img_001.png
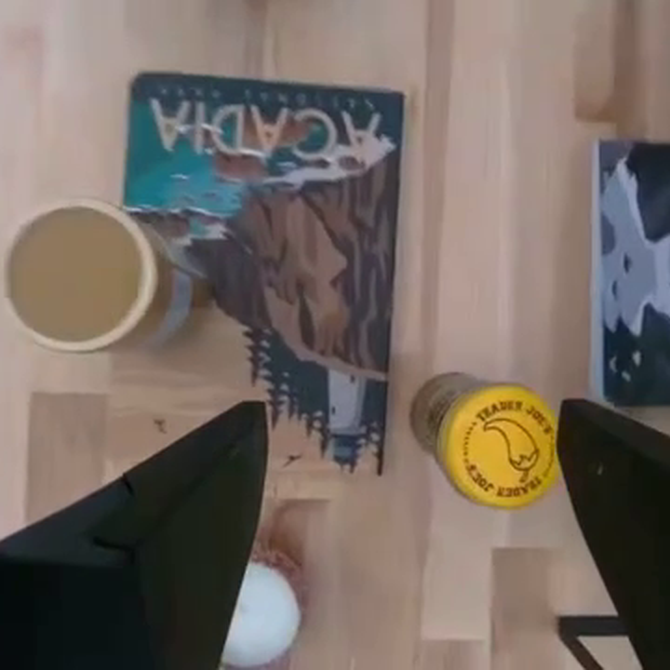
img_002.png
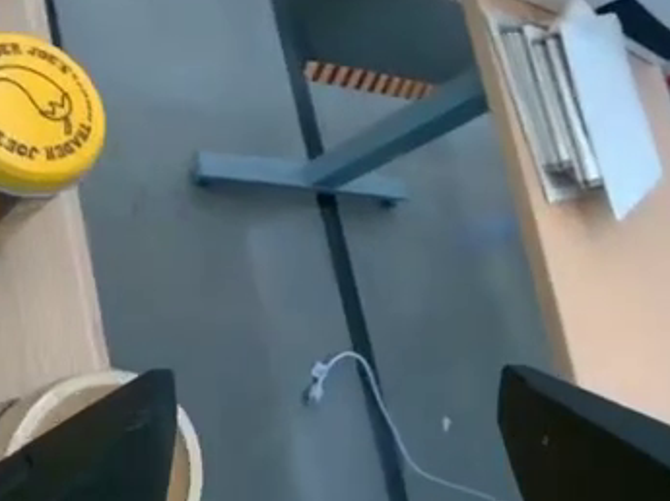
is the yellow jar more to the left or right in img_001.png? right
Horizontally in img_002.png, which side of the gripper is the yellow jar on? left
